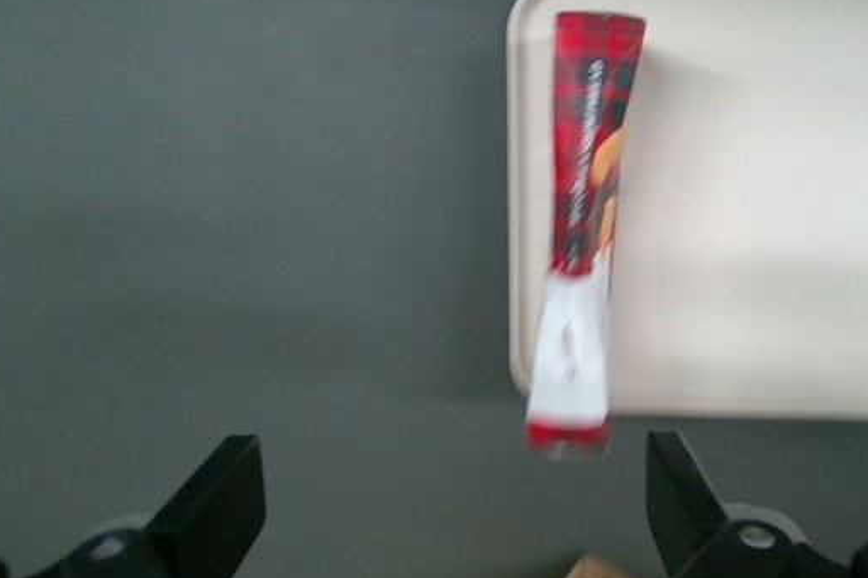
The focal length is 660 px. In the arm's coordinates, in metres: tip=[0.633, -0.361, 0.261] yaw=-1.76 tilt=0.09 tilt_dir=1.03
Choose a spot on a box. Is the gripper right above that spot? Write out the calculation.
Box: pixel (584, 202)
Spot straight below the gripper: (511, 259)
Offset right in the image: about 0.039 m
Offset up in the image: about 0.045 m
Image right, in the arm's axes = (cos(yaw), sin(yaw)) = (cos(-1.76), sin(-1.76)) = (-0.188, -0.982)
Image up, in the arm's axes = (-sin(yaw), cos(yaw)) = (0.982, -0.188)
Move = offset right * image right + offset up * image up = 0.039 * (-0.188, -0.982) + 0.045 * (0.982, -0.188) = (0.037, -0.047) m
Target = tip + move = (0.633, -0.361) + (0.037, -0.047) = (0.670, -0.408) m
Length of the move = sqrt(0.037^2 + (-0.047)^2) = 0.060 m
Lined up (within 0.02 m)? 0.060 >= 0.02, so no
